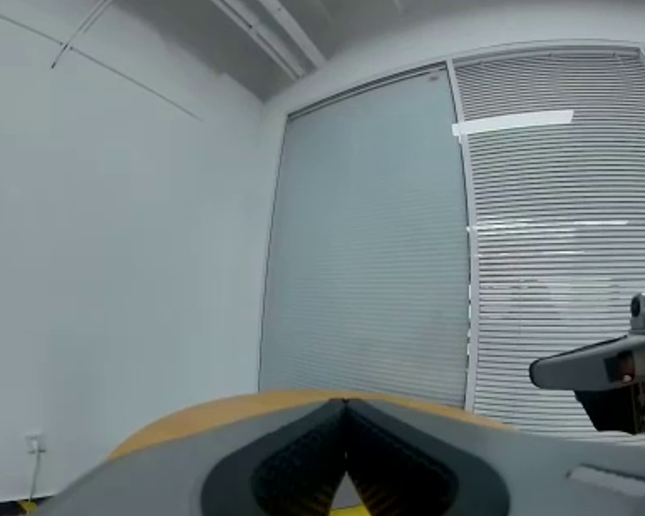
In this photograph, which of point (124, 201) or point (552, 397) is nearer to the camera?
point (552, 397)

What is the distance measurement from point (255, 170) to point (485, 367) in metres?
1.804

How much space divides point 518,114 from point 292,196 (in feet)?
4.080

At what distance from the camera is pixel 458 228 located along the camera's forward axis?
934mm

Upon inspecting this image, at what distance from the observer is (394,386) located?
3.079ft

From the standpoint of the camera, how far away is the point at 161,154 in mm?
1244

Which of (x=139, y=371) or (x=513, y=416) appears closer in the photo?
(x=513, y=416)

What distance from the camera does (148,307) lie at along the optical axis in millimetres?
1139

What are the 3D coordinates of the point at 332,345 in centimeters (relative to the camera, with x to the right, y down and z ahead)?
(4.4, 41.3, 114.1)

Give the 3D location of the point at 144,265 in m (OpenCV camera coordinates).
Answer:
(-0.892, 0.026, 1.150)

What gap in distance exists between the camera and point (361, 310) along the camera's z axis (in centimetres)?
109.8

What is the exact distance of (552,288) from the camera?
69.1 cm

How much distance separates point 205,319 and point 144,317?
34.3 cm

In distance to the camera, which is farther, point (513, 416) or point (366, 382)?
point (366, 382)

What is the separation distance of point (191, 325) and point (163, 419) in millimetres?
800

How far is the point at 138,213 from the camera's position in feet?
3.729

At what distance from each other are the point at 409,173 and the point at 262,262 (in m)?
0.948

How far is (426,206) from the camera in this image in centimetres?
102.8

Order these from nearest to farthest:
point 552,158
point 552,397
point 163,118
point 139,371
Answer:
point 552,397 → point 552,158 → point 139,371 → point 163,118

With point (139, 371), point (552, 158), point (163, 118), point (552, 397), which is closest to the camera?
point (552, 397)

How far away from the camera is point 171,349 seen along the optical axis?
3.949ft

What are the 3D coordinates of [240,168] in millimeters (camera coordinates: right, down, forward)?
(-571, -623, 1695)

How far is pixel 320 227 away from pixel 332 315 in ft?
1.529
